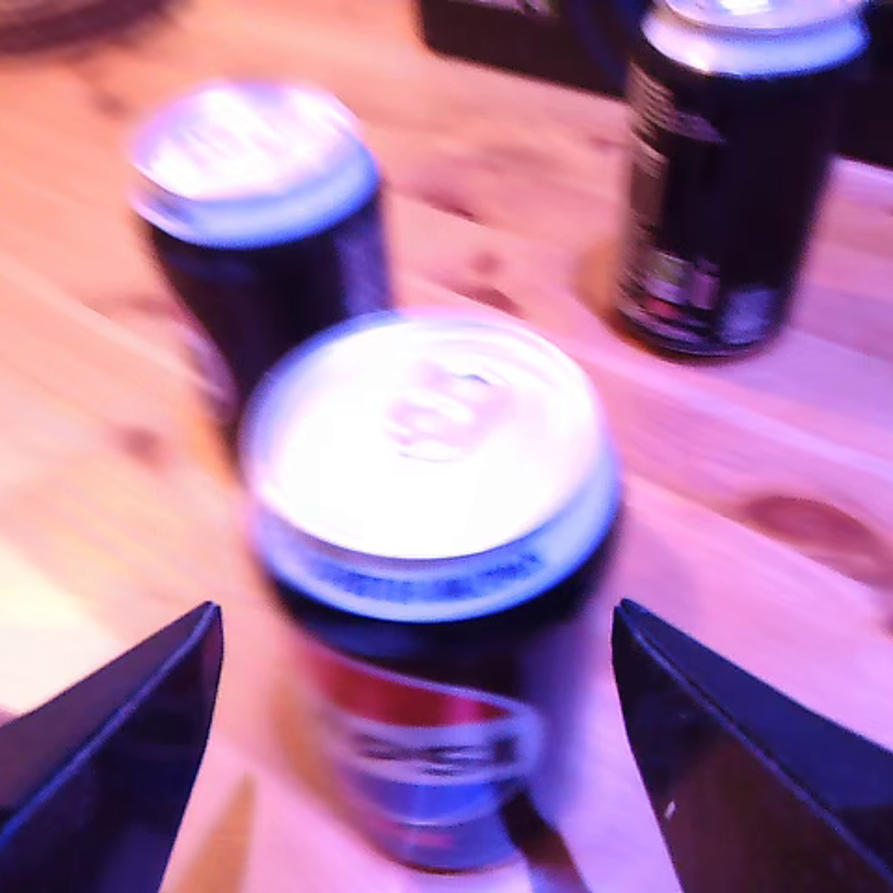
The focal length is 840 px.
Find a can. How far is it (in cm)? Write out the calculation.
Position in the image: (432, 475)
Opposite edges: (302, 630), (612, 536)
Span in pixels = sqrt((612 - 302)^2 + (630 - 536)^2) = 324 px
Actual span: about 5.0 cm
Depth = focal length * actual span / span in pixels = 840 * 5.0 / 324 = 13.0 cm
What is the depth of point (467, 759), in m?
0.15
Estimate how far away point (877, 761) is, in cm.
8.5
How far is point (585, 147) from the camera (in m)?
0.42
